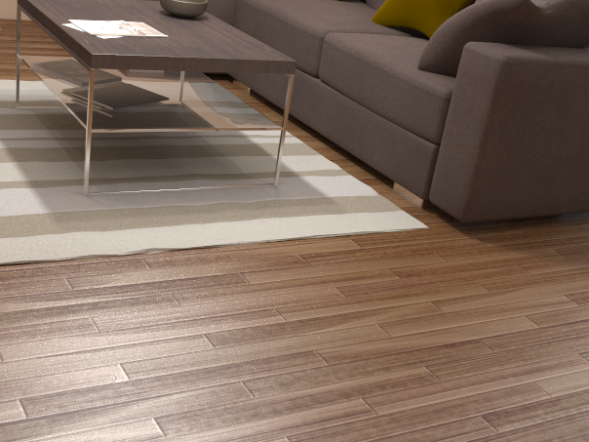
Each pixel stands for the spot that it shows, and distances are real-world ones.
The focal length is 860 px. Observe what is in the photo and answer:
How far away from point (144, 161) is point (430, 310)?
154cm

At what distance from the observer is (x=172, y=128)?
3.45 metres

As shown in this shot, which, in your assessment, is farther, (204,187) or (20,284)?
(204,187)

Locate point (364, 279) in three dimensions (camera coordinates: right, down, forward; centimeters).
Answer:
(25, 21, 307)

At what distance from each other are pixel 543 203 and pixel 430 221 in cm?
51

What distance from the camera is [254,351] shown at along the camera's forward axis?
2.51 metres

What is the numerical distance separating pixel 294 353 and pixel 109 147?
176 cm

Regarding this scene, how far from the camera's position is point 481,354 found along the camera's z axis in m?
2.69

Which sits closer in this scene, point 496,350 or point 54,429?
point 54,429

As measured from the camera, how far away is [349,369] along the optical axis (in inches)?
98.2

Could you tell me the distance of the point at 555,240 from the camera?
3721 millimetres

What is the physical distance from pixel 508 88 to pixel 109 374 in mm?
1945

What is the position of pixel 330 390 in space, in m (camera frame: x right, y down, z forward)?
(0.10, 0.47, 2.38)

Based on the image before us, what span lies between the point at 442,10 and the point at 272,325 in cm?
241

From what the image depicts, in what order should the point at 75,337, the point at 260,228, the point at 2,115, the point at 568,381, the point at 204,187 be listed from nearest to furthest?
the point at 75,337, the point at 568,381, the point at 260,228, the point at 204,187, the point at 2,115

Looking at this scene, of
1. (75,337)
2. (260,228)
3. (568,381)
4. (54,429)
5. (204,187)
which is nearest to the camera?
(54,429)

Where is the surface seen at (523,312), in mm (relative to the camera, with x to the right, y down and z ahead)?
(804, 322, 3015)

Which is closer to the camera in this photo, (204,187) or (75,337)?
(75,337)

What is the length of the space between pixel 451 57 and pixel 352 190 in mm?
722

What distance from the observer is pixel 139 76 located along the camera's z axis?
410cm

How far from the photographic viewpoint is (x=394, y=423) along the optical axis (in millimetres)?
2276

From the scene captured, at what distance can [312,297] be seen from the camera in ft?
9.45

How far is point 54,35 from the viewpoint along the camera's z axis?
3548 mm
